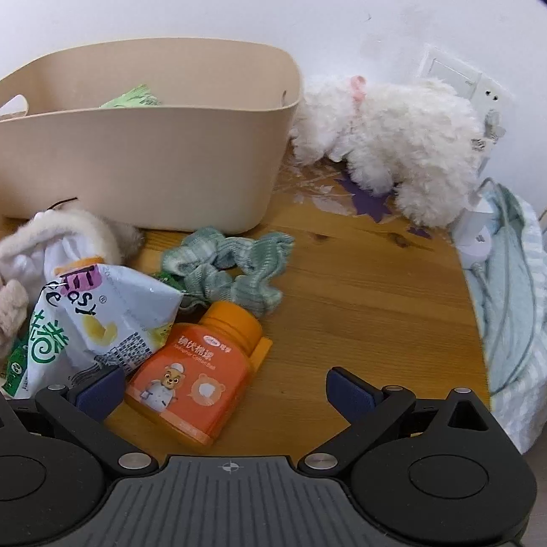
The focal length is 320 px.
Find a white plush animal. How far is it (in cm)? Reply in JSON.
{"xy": [416, 136], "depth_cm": 22.5}
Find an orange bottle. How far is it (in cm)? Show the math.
Position in the image: (188, 387)
Opposite edges: (166, 344), (242, 393)
Size in the image = √((242 - 166)² + (393 - 344)²) = 90 px
Actual size ≈ 4.6 cm
Depth = focal length × actual size / size in the image = 320 × 4.6 / 90 = 16.4 cm
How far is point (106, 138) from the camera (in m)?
0.160
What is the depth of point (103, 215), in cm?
22.5
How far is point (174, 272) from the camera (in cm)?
20.4
